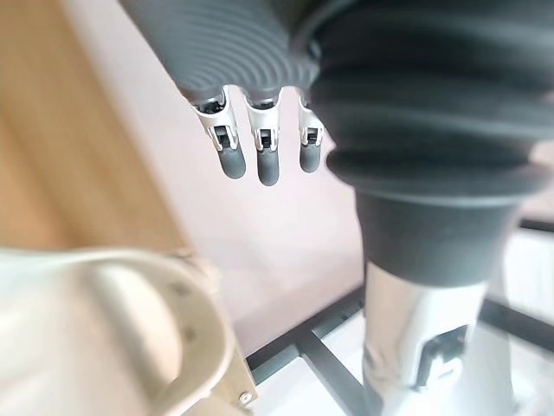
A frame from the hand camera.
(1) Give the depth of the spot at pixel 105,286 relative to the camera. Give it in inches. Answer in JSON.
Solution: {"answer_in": 4.7}
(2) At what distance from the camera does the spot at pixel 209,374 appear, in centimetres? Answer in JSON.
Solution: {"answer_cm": 11.0}
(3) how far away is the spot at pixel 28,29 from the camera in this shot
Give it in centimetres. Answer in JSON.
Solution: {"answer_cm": 13.9}
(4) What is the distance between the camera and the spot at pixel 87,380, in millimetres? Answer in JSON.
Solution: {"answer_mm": 132}
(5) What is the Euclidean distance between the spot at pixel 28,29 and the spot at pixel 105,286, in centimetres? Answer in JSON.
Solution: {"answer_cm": 14.7}
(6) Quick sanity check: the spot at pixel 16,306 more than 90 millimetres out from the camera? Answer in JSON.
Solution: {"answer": true}
